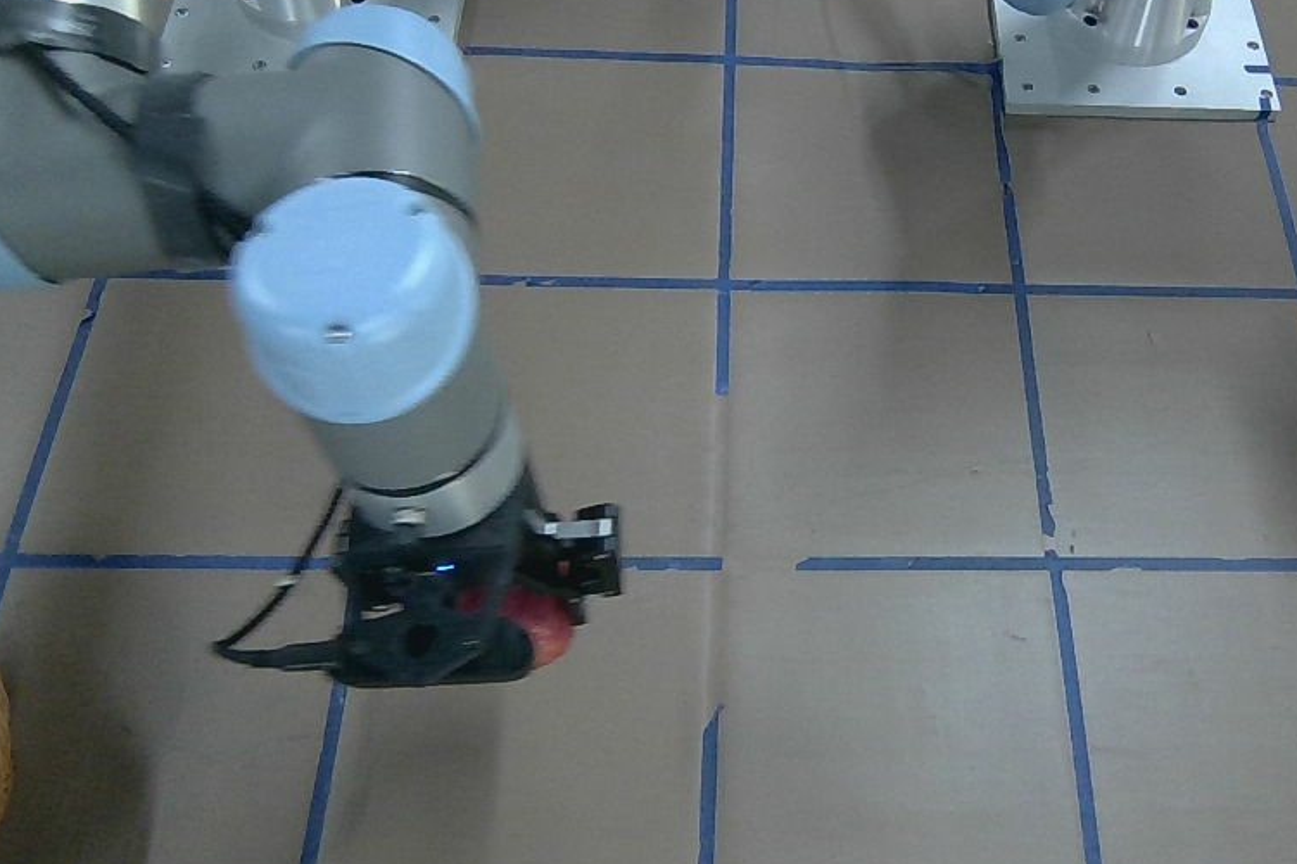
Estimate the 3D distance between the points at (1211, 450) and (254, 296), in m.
0.71
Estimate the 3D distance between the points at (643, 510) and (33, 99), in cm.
48.6
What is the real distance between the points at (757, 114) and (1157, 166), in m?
0.35
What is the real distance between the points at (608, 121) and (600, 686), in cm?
49.4
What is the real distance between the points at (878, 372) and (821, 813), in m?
0.33
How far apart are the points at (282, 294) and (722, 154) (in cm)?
66.2
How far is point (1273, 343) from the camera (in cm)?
96.9
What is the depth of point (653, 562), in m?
0.85
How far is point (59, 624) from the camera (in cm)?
80.7
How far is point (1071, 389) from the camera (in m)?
0.94
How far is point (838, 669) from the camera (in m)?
0.82
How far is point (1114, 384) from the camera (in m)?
0.94
